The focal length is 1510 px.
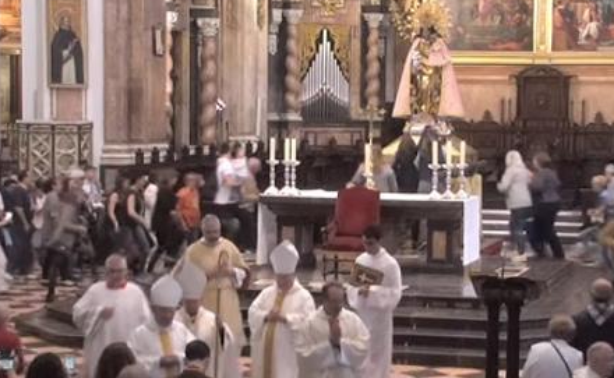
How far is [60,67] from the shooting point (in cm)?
2145

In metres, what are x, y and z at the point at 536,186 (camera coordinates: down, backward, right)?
(-0.04, -19.88, 3.03)

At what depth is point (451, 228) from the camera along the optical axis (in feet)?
57.9

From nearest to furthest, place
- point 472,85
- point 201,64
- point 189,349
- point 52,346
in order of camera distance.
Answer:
point 189,349 < point 52,346 < point 201,64 < point 472,85

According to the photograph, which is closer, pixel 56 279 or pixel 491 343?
pixel 491 343

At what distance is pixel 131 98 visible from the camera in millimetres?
22134

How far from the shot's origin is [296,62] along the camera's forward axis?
104 feet

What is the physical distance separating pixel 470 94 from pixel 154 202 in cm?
1475

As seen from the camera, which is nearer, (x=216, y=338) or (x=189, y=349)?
(x=189, y=349)

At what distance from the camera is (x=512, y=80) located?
31.8 metres

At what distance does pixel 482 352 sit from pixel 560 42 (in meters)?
18.3

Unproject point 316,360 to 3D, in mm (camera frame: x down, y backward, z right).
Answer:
(1158, -10187, 61)

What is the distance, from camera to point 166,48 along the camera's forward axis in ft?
76.9

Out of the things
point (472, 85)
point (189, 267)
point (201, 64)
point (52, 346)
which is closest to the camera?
point (189, 267)

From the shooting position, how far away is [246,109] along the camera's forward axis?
2973cm

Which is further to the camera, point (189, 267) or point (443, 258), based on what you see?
point (443, 258)

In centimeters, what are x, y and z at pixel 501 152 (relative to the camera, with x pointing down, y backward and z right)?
(-75, -3099, 400)

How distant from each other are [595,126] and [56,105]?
44.1 feet

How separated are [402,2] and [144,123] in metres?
11.6

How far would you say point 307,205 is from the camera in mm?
17878

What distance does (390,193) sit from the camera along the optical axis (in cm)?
1876

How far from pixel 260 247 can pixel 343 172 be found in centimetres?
1210

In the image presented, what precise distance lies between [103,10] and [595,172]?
496 inches
